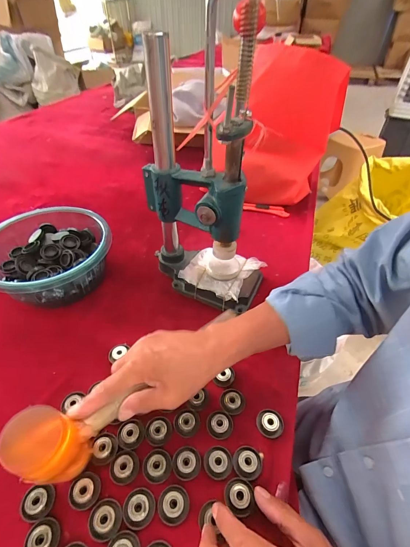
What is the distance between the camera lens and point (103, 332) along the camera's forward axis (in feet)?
1.45

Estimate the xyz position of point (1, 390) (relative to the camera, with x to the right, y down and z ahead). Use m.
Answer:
(-0.287, 0.165, 0.371)

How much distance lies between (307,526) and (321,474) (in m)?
0.11

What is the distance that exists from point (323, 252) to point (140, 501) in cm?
119.3

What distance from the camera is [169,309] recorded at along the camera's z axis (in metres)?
0.49

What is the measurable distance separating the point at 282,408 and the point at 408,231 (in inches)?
10.30

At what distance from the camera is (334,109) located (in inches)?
25.17

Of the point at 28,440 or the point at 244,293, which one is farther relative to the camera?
the point at 244,293

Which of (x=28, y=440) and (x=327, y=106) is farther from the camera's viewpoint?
(x=327, y=106)

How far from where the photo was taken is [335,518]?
315 millimetres

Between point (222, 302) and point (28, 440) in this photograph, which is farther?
point (222, 302)

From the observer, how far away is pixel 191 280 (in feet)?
1.54

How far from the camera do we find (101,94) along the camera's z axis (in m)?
1.72

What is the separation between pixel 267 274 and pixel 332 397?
251 millimetres

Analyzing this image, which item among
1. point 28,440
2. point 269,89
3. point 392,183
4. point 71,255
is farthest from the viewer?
point 392,183

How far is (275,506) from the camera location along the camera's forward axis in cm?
26.2

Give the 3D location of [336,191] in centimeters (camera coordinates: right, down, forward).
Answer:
(102.1, -62.9, 214.9)

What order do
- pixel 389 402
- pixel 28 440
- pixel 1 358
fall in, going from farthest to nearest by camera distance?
pixel 1 358 → pixel 389 402 → pixel 28 440

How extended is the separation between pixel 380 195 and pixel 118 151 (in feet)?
3.70

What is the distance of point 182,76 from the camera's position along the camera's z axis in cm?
122.4

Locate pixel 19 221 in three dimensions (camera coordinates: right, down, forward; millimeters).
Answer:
(-352, -97, 511)

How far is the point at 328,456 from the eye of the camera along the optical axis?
34.8 cm

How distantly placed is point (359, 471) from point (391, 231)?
10.78 inches
